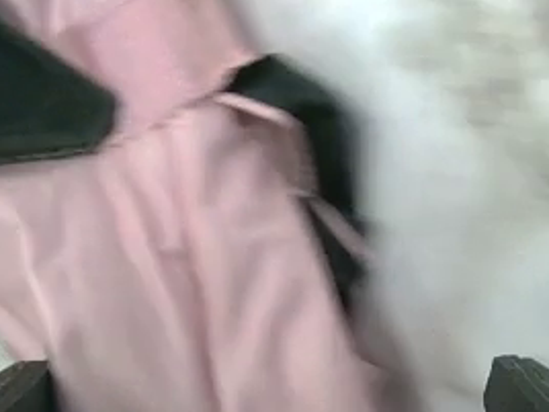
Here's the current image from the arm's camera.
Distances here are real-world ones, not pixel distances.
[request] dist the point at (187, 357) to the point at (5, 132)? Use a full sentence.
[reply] The direct distance between the point at (187, 357) and the point at (5, 132) works out to 5.7 centimeters.
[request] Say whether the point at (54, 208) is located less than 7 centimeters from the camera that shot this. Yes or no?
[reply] No.
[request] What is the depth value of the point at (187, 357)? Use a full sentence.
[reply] The depth of the point at (187, 357) is 14.8 centimeters.
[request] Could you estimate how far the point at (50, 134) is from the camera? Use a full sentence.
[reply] In camera coordinates, the point at (50, 134) has a depth of 16.3 centimeters.
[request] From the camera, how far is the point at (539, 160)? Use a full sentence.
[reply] The point at (539, 160) lies at roughly 15.8 centimeters from the camera.
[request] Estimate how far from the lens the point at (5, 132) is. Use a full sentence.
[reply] The scene depth at the point at (5, 132) is 16.0 centimeters.
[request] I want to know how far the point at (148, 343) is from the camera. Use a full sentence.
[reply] The point at (148, 343) is at a depth of 14.9 centimeters.
